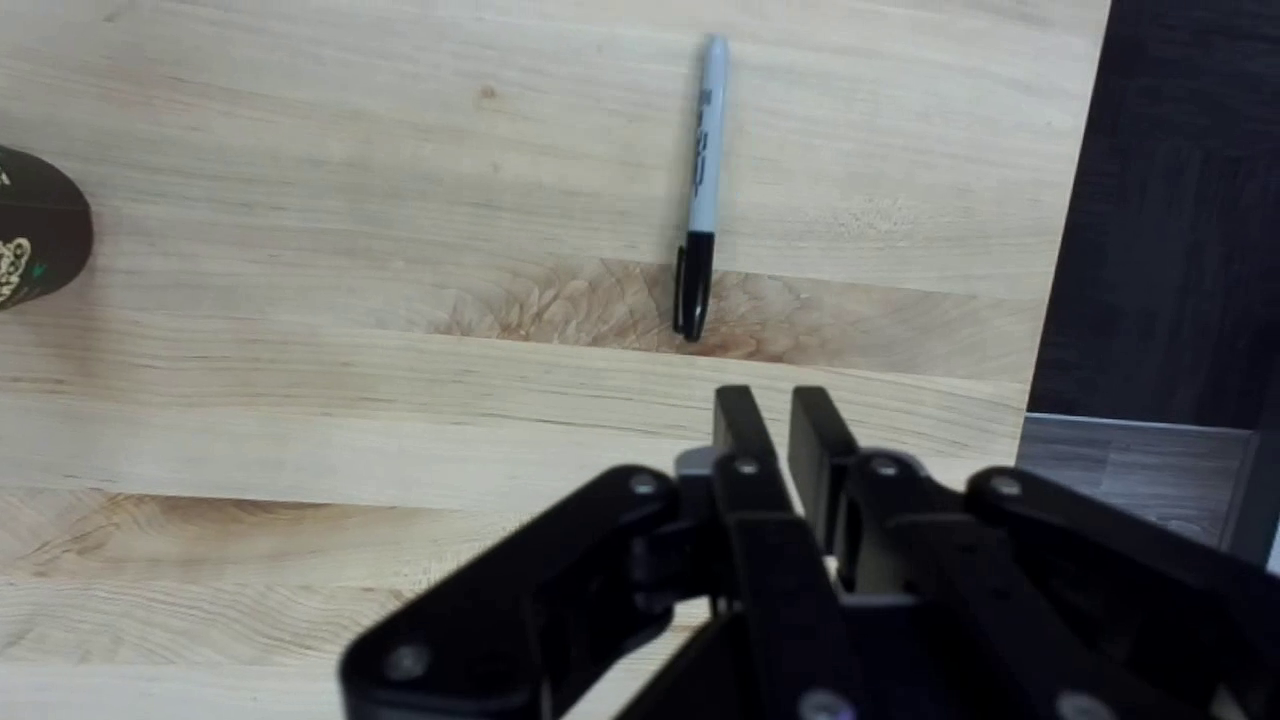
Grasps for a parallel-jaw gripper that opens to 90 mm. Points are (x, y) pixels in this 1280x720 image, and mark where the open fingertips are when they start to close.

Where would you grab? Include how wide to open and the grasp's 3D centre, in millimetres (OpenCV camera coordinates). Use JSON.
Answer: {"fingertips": [[656, 236], [731, 241]], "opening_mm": 35, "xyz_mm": [23, -57, 340]}

